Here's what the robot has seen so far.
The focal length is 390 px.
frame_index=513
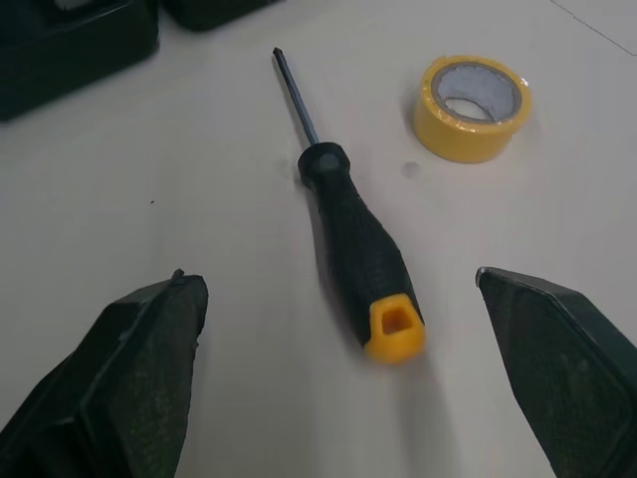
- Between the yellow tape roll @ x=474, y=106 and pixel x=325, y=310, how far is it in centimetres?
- 11.6 cm.
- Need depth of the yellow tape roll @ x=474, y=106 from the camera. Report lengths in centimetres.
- 17.6 cm.
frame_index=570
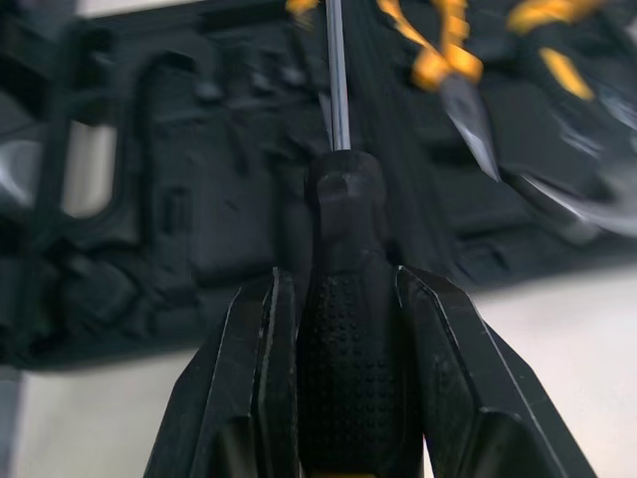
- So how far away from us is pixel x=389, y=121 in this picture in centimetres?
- 21.0 cm.
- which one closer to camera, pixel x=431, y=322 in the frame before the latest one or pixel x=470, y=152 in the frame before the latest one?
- Pixel x=431, y=322 in the frame before the latest one.
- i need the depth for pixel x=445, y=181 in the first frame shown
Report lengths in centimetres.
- 16.4 cm.
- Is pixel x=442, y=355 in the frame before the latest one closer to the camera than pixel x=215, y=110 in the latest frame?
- Yes.
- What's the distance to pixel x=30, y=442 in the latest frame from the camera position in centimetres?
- 17.5 cm.
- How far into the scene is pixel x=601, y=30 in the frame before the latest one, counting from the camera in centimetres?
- 21.2 cm.
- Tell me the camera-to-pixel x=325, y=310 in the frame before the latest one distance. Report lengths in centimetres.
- 13.7 cm.
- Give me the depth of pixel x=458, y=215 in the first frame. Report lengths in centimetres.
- 15.7 cm.
